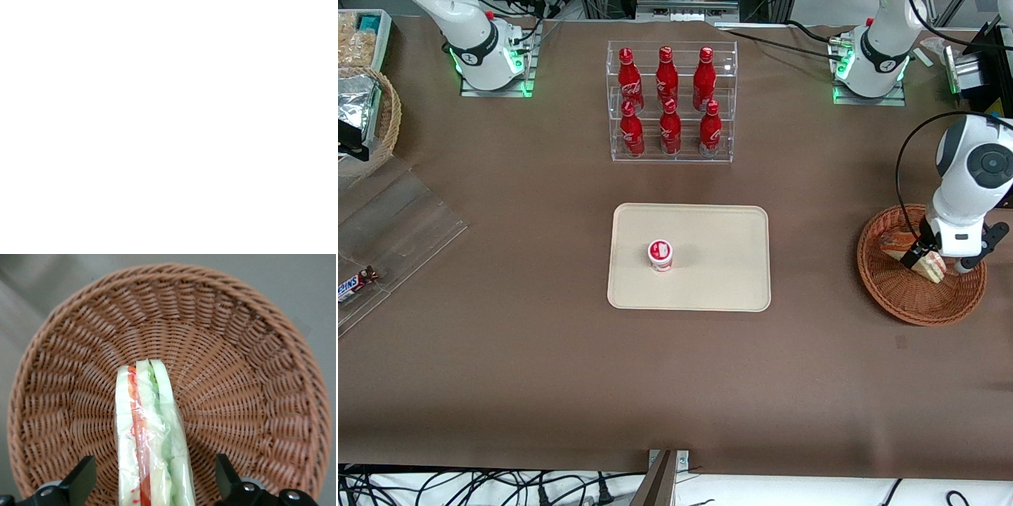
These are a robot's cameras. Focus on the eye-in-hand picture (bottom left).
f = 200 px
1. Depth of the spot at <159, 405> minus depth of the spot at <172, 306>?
About -2 inches.
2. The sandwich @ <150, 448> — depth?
Around 5 inches.
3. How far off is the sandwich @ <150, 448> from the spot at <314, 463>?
Close to 6 inches.
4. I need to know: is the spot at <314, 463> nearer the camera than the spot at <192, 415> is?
Yes.
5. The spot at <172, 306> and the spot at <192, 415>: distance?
Estimated: 5 inches.
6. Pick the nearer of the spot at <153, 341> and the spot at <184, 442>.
The spot at <184, 442> is in front.
